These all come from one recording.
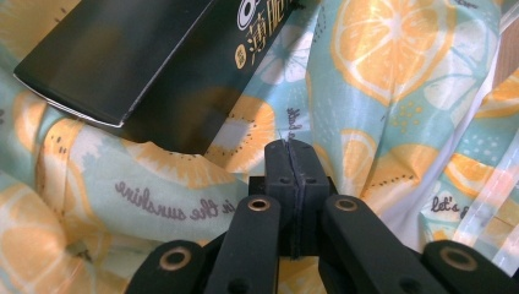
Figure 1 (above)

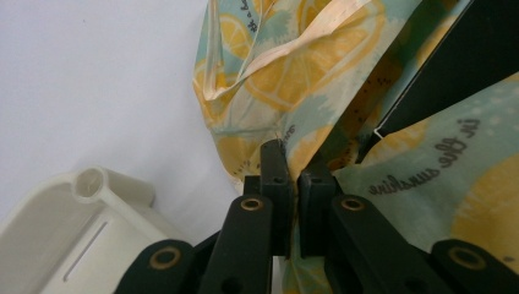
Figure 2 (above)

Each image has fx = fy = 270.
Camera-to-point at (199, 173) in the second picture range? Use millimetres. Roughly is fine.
In camera coordinates, the point at (199, 173) in the second picture has a depth of 143 millimetres.

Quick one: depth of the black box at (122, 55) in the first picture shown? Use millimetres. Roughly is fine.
From where the picture was taken, the black box at (122, 55) in the first picture shown is about 84 millimetres away.

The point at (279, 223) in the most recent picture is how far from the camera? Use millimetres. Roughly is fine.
The distance from the camera to the point at (279, 223) in the most recent picture is 80 millimetres.

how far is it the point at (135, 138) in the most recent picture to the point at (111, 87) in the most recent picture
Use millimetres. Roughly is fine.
The segment joining the point at (135, 138) in the most recent picture and the point at (111, 87) in the most recent picture has a length of 43 millimetres.

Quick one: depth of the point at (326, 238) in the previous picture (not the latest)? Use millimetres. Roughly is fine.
The camera is separated from the point at (326, 238) in the previous picture (not the latest) by 75 millimetres.

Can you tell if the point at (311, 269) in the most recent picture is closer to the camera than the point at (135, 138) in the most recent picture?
Yes.

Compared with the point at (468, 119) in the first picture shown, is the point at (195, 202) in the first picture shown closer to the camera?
Yes.

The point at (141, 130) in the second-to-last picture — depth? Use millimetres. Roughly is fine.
The point at (141, 130) in the second-to-last picture is at a depth of 83 millimetres.

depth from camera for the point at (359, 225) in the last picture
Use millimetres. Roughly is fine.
The distance from the camera to the point at (359, 225) in the last picture comes out to 63 millimetres.

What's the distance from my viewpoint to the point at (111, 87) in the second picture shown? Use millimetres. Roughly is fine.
Along the camera's viewing axis, the point at (111, 87) in the second picture shown is 172 millimetres out.

